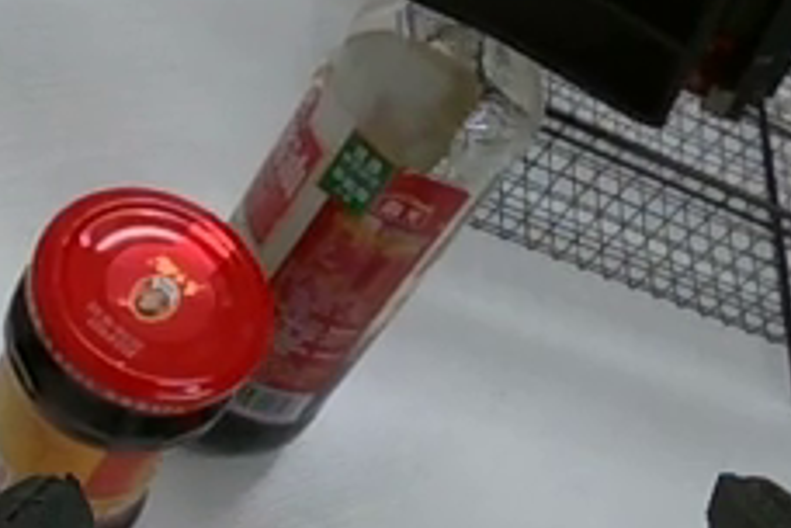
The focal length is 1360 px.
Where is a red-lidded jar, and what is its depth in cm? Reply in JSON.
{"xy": [137, 331], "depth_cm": 34.5}
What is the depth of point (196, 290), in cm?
35.9
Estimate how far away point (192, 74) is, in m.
0.585
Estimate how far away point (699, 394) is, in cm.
63.6
